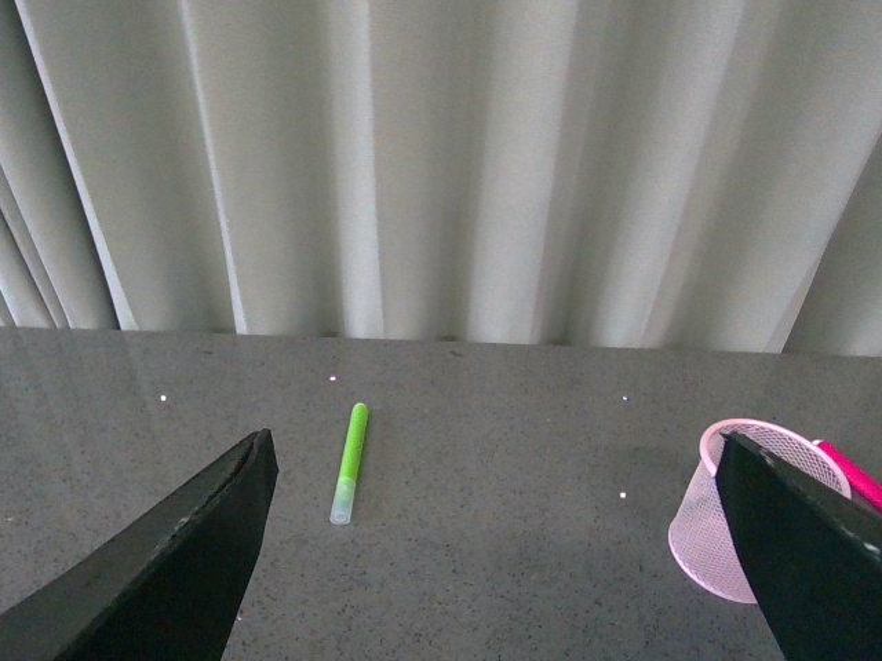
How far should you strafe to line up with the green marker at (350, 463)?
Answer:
Close to 8.5cm left.
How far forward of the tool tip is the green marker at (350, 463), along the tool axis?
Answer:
Close to 27.7cm.
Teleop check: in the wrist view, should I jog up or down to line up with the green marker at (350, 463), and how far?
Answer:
A correction of 25.9cm down.
